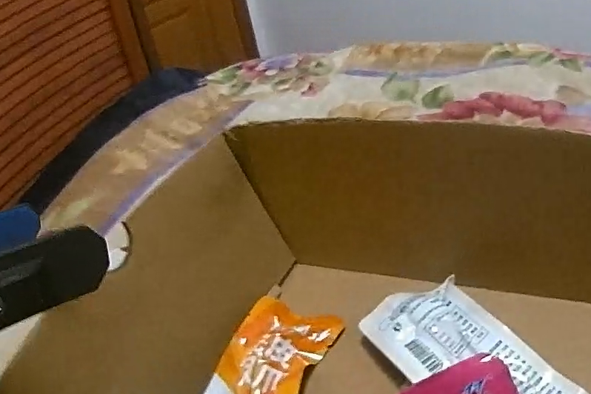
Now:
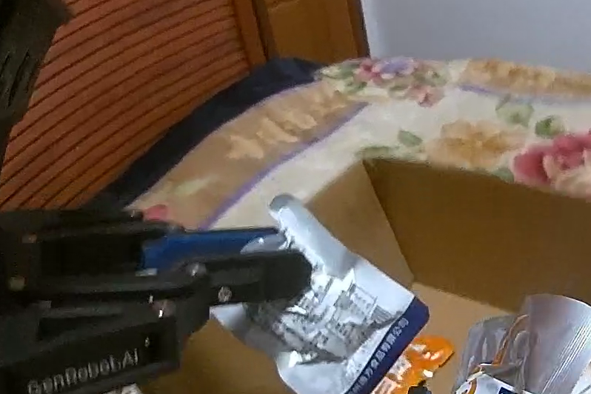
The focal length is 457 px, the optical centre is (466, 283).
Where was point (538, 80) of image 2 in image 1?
[424, 55]
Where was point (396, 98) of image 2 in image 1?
[280, 91]
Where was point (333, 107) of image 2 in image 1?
[217, 109]
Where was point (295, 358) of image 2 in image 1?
moved
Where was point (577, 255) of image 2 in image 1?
[461, 195]
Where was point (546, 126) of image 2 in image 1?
[434, 97]
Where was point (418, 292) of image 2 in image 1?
[302, 274]
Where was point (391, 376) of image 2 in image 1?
[275, 365]
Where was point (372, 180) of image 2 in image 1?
[235, 153]
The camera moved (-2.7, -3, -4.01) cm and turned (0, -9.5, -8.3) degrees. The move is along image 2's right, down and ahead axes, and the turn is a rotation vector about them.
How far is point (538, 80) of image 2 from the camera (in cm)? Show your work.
Match in image 1: (424, 55)
Lens distortion: too large to triangulate
Depth by eye ≈ 78.8 cm
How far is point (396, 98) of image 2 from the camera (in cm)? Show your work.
Match in image 1: (280, 91)
Lens distortion: too large to triangulate
Depth by eye ≈ 77.1 cm
